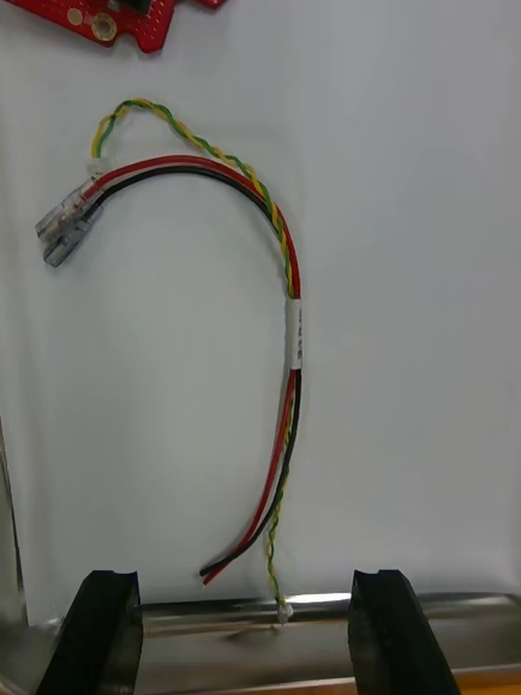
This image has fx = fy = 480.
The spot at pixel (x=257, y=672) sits 0.178 meters from the camera.
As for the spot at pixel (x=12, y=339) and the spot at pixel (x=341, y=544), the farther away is the spot at pixel (x=341, y=544).
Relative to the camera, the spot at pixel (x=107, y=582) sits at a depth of 0.097 meters.
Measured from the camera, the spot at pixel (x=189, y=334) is 0.152 meters away.
